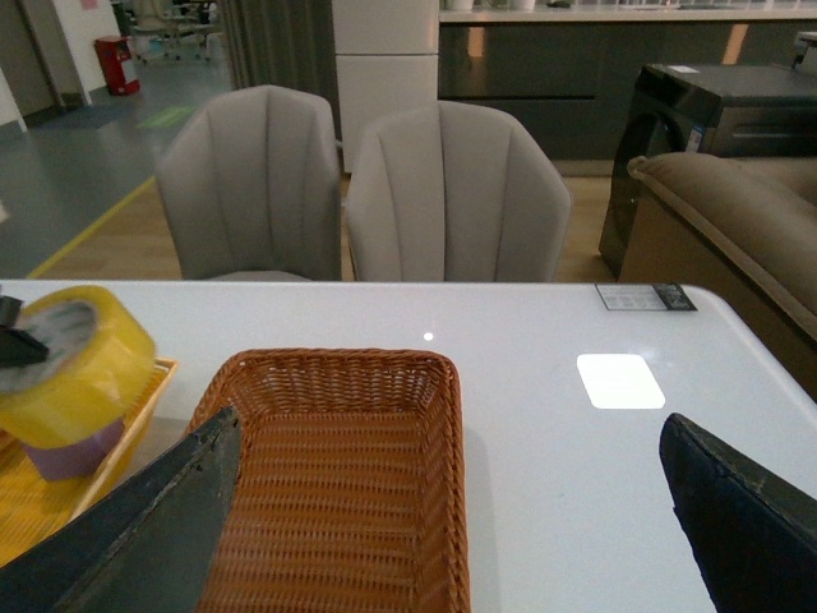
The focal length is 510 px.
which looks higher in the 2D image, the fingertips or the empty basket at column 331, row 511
The fingertips.
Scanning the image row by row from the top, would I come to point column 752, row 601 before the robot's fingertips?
No.
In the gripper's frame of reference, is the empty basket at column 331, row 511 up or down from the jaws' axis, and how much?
Down: 31.2 centimetres.
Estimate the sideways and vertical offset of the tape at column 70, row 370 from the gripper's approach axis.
Left: 23.4 centimetres / down: 13.2 centimetres.
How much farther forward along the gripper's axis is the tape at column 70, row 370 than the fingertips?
Approximately 19.4 centimetres.
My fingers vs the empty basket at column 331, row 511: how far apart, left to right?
Left: 7.8 centimetres.
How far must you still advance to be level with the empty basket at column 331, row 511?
Approximately 22.8 centimetres.
